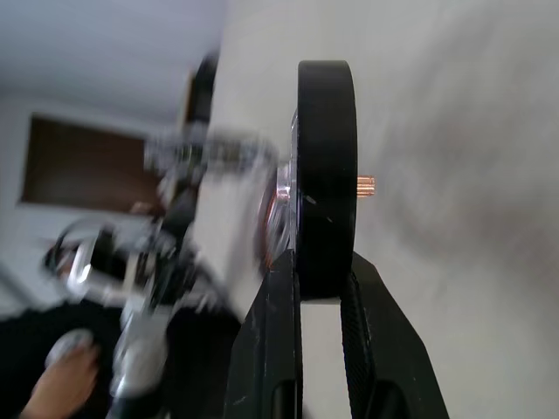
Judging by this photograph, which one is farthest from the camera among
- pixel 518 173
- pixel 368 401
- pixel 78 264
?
pixel 78 264

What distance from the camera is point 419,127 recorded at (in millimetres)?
164

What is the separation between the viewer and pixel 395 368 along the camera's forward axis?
6.1cm

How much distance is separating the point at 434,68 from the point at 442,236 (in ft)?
0.257

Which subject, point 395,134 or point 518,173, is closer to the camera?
point 518,173

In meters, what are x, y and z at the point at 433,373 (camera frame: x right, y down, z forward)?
(0.028, 0.030, 0.062)

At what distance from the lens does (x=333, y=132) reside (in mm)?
79

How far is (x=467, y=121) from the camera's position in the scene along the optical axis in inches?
5.50

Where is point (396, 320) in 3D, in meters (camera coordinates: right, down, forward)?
(0.024, 0.023, 0.070)

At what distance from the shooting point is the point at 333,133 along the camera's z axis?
0.078 metres

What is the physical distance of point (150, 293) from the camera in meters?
0.339

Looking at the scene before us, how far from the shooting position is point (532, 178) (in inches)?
4.54

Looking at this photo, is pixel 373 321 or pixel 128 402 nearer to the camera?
pixel 373 321

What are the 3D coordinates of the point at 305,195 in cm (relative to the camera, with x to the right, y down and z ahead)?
(0.6, -0.3, 7.6)

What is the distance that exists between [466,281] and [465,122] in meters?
0.064

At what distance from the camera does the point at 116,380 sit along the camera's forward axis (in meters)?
0.404

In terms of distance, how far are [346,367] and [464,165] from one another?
0.339ft

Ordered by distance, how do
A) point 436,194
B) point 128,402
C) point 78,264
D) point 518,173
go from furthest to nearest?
point 128,402 → point 78,264 → point 436,194 → point 518,173

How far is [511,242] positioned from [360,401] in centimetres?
8.9

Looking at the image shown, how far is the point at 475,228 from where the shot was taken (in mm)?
133

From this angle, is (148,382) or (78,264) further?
(148,382)

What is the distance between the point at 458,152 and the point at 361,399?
11.4 centimetres

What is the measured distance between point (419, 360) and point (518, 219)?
3.26 inches
